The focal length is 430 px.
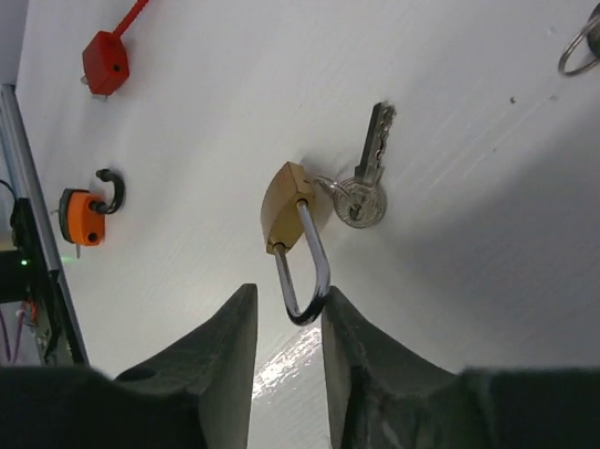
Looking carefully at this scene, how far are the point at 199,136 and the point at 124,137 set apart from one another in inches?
4.15

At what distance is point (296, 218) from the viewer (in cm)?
16.4

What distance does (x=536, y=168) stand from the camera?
0.12 m

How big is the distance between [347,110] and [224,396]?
0.12 metres

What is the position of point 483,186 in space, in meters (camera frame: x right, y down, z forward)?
(0.054, -0.011, 0.129)

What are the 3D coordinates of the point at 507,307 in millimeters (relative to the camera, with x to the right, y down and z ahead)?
(60, 24, 125)

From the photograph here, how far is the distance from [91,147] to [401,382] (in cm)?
37.0

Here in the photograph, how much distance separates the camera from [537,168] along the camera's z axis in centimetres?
11.9

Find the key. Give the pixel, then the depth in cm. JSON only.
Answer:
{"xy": [375, 147], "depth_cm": 15.4}

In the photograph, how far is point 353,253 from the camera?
16.6 centimetres

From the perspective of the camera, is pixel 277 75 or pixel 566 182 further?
pixel 277 75

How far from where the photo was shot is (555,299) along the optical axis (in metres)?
0.12

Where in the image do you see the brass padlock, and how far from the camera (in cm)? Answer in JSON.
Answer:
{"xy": [290, 216], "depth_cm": 16.3}

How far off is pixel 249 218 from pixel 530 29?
0.14 meters

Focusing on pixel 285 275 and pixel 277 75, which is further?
pixel 277 75

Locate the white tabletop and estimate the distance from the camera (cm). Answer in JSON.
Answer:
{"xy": [465, 301], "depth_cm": 13.4}

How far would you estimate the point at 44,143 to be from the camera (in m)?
0.48

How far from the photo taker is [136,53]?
0.966 feet

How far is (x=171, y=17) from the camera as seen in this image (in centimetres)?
25.8

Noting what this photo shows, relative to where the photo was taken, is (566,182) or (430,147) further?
(430,147)
